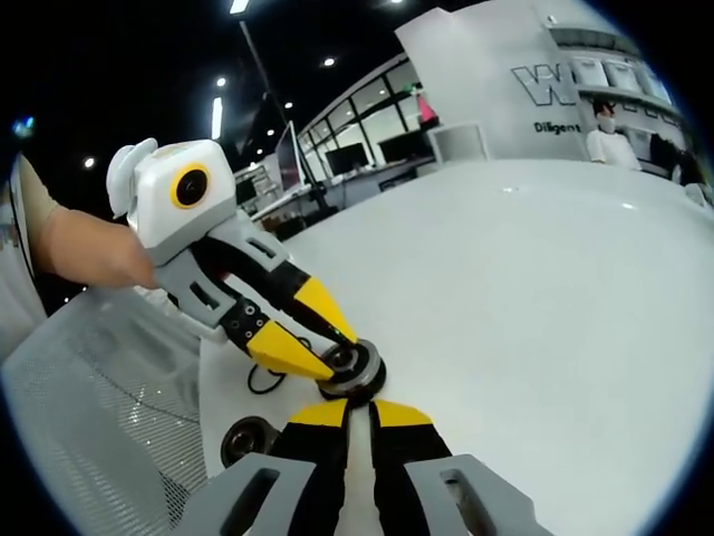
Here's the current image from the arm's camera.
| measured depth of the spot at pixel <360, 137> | 3.453 m |
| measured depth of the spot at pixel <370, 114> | 3.044 m |
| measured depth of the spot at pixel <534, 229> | 0.224 m |
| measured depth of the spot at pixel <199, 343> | 0.296 m |
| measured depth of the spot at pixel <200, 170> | 0.099 m |
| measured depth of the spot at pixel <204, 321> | 0.110 m |
